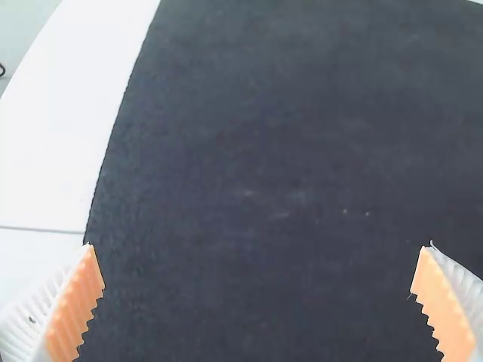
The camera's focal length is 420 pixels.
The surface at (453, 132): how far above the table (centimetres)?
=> Its height is 0.0 centimetres.
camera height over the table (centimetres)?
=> The camera is at 39.5 centimetres.
